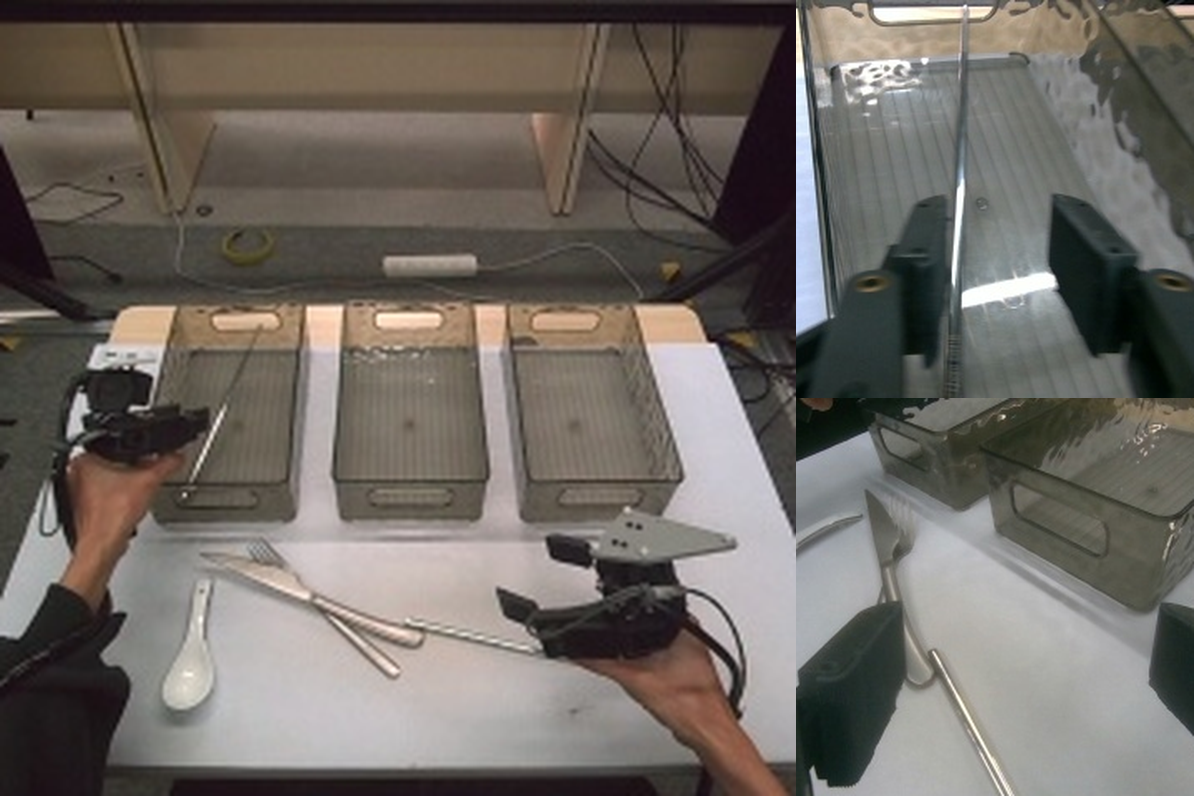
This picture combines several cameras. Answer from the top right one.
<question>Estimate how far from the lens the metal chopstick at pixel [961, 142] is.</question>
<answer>Approx. 22.9 centimeters.</answer>
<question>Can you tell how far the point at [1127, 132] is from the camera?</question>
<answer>Approx. 19.6 centimeters.</answer>
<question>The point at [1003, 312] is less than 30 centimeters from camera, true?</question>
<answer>Yes.</answer>
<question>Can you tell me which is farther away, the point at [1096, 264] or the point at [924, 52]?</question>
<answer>The point at [924, 52].</answer>
